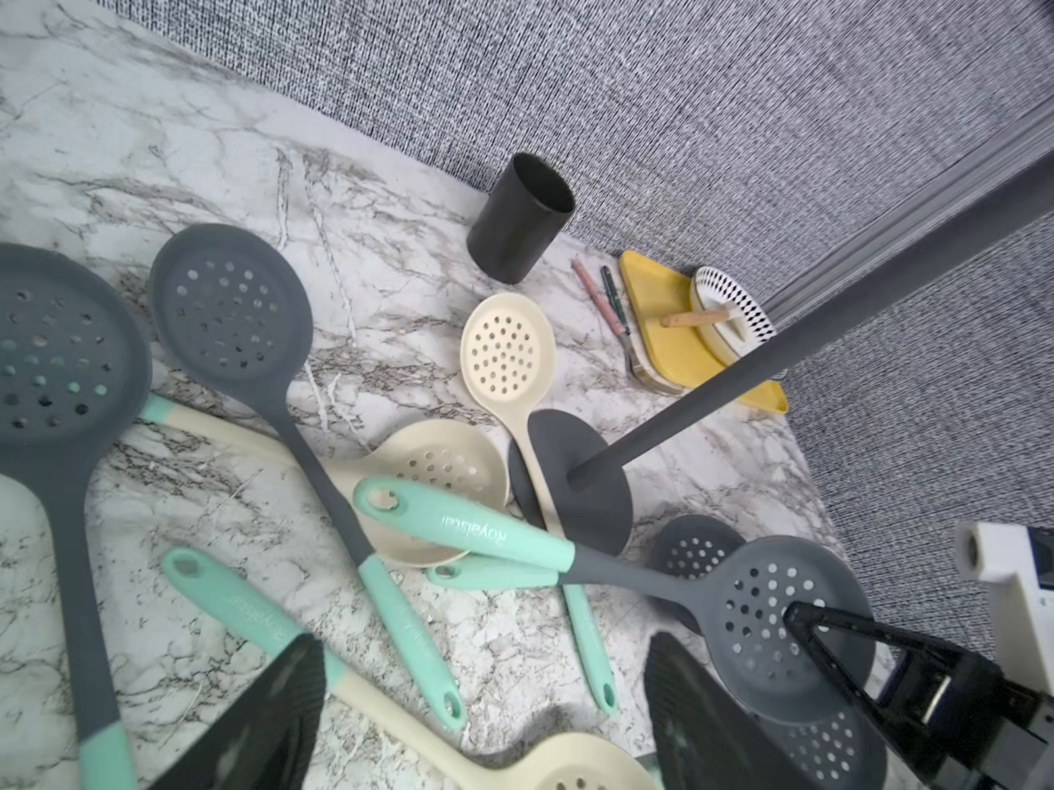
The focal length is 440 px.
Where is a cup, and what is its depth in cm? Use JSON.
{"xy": [531, 204], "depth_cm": 41.4}
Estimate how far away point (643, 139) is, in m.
0.548
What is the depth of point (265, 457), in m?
0.280
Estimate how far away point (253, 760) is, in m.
0.072
